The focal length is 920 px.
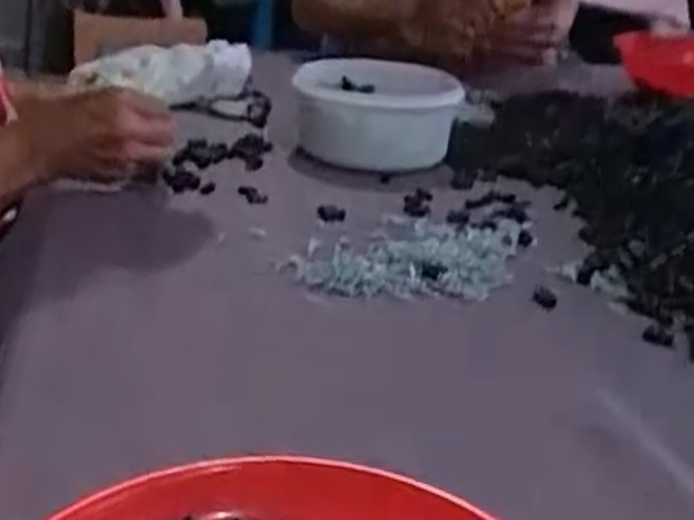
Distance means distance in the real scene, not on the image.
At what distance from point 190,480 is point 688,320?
1.191 feet

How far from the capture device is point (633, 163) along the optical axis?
0.87 metres

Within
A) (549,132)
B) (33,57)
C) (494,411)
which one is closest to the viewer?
(494,411)

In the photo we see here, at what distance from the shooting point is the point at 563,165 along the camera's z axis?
922 millimetres

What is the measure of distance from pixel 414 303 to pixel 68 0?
1935mm

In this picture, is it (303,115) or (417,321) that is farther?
(303,115)

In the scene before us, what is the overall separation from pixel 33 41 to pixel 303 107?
1722 mm

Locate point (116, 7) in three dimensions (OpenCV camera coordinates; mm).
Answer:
(-545, -599, 2173)

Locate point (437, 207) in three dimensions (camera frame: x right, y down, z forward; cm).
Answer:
(7.9, -4.5, 79.2)

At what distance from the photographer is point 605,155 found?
880mm

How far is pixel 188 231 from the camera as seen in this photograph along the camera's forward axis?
753 mm

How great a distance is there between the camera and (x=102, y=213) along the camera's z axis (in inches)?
29.65

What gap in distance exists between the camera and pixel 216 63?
1.01 metres

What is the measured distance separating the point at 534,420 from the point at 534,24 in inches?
25.51

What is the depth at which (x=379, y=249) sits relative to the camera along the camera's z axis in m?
0.66

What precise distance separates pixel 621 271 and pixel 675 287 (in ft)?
0.14

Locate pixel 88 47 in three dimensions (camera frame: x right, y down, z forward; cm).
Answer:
(-63.5, -52.1, 225.6)

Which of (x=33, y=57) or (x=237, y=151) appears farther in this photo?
(x=33, y=57)

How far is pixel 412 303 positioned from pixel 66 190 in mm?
324

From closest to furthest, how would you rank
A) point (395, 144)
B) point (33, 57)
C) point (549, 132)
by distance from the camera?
point (395, 144), point (549, 132), point (33, 57)

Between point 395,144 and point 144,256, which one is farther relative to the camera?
point 395,144

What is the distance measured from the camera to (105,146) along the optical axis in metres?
0.70

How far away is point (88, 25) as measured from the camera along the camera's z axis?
7.180 feet
